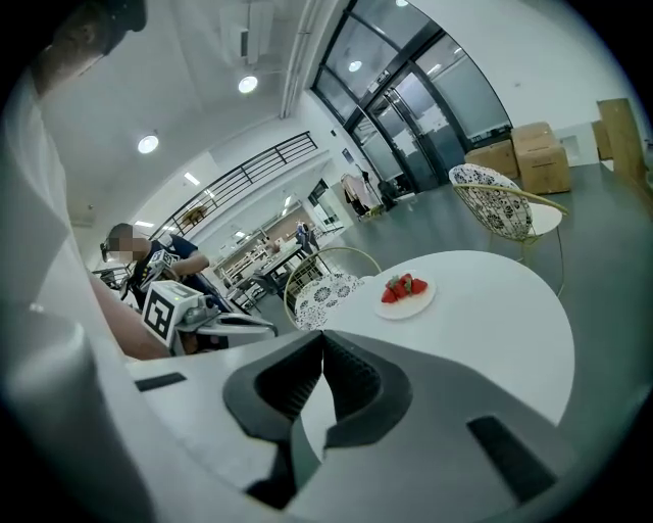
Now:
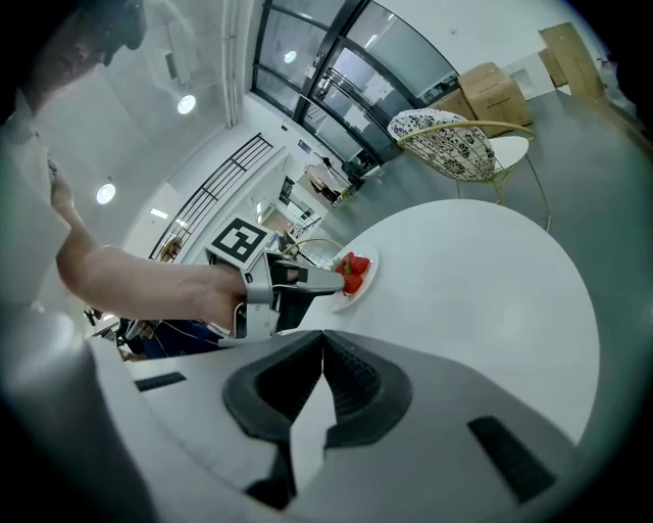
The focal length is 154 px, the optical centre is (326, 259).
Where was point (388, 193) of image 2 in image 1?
[416, 222]
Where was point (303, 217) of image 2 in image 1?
[326, 221]
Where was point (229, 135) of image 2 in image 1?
[278, 125]
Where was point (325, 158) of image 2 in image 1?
[365, 172]
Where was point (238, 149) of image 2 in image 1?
[284, 141]
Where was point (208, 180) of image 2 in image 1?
[248, 161]
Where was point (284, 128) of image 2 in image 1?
[333, 133]
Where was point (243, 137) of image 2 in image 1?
[291, 130]
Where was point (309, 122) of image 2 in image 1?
[358, 133]
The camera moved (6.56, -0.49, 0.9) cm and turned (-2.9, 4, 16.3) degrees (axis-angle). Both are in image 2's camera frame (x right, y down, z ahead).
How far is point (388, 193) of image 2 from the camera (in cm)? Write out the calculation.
Same point in image 1: (416, 222)
Lens distortion: too large to triangulate
Estimated depth ≈ 231.8 cm
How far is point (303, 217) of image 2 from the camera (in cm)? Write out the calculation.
Same point in image 1: (326, 221)
Lens distortion: small
Without the rotation = (326, 221) rotated by (2.9, -4, -16.3) degrees = (303, 216)
Parallax in y = 216 − 217 = -1 px, too small to triangulate
Estimated depth ≈ 517.3 cm
